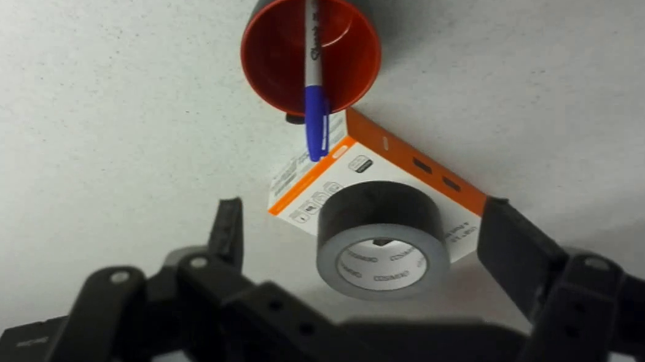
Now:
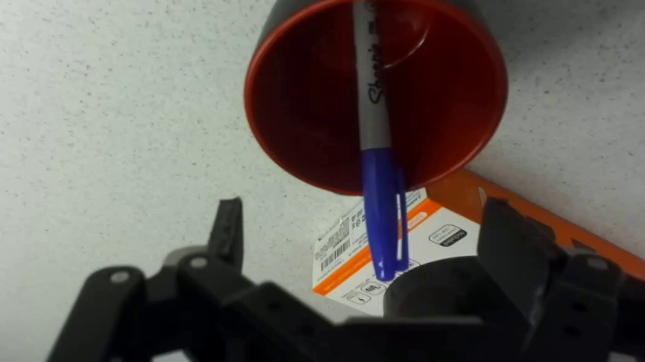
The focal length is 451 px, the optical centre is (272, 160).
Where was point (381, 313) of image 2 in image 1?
[316, 231]
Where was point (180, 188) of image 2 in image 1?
[174, 132]
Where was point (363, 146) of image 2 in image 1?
[307, 85]
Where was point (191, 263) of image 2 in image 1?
on the gripper
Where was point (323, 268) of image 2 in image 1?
[276, 195]
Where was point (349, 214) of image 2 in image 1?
[297, 156]
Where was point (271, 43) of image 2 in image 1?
[259, 16]
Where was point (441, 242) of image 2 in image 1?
[356, 169]
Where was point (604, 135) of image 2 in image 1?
[460, 103]
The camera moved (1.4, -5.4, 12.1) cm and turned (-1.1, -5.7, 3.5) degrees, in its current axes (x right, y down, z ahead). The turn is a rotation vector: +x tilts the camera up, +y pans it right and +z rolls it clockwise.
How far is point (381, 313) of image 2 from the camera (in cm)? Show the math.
Same point in image 1: (316, 231)
Lens distortion: small
With the camera's turn undone = (316, 231) rotated by (1.1, 5.7, -3.5) degrees = (366, 219)
Parallax in y = 219 - 313 = -94 px
Pixels from centre = 219 - 160 = 59 px
Depth = (focal length * move down - pixels from centre * move ahead) / parallax = (451 * (-5.4) - 59 * 12.1) / (-94) = (-2435.4 - 713.9) / (-94) = -3149.3 / (-94) = 33.5 cm
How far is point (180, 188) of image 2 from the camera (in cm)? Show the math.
Same point in image 1: (174, 132)
Lens distortion: small
With the camera's turn undone = (174, 132) rotated by (1.1, 5.7, -3.5) degrees = (218, 128)
Parallax in y = 128 - 188 = -60 px
Pixels from centre = 128 - 160 = -32 px
Depth = (focal length * move down - pixels from centre * move ahead) / parallax = (451 * (-5.4) - (-32) * 12.1) / (-60) = (-2435.4 - (-387.2)) / (-60) = -2048.2 / (-60) = 34.1 cm
